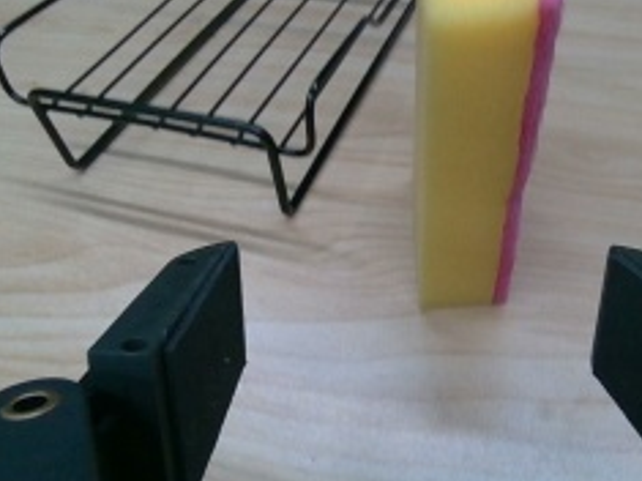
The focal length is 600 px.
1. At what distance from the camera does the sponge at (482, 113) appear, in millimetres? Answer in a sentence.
The camera is 142 millimetres from the sponge at (482, 113).
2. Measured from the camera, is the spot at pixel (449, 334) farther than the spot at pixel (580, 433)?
Yes.
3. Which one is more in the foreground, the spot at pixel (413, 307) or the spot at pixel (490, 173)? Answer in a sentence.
The spot at pixel (490, 173) is nearer.
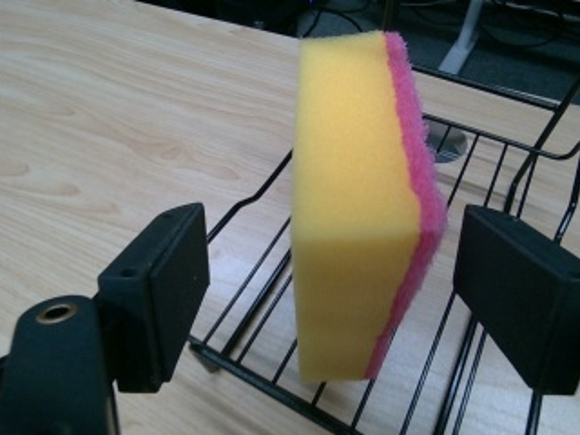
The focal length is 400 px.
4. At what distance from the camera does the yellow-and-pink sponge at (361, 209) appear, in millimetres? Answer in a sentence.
The camera is 75 millimetres from the yellow-and-pink sponge at (361, 209).
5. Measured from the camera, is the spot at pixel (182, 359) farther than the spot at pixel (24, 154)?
No.
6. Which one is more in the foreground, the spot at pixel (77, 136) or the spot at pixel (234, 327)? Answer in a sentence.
The spot at pixel (234, 327) is nearer.
